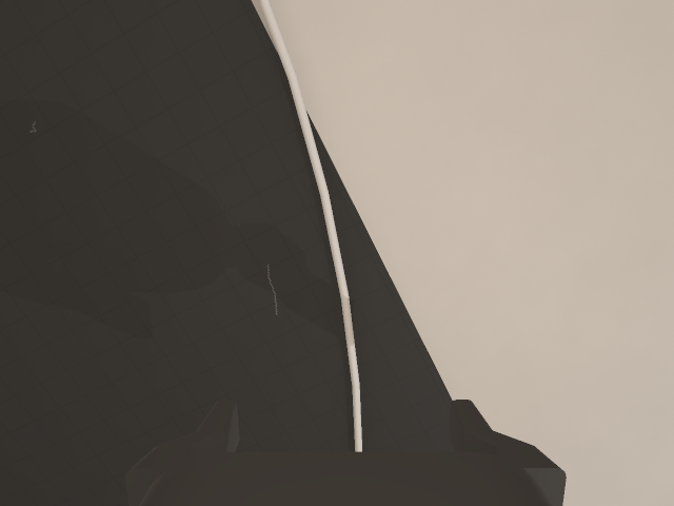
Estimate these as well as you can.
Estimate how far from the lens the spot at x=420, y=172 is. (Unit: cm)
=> approximately 18.7 centimetres
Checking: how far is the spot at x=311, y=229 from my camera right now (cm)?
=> approximately 19.3 centimetres
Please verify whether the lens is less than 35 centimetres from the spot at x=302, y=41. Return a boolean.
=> true
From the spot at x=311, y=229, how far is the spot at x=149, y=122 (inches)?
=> approximately 3.5 inches
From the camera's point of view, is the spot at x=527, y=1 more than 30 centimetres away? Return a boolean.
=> false
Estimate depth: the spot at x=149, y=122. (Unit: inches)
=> approximately 7.1 inches
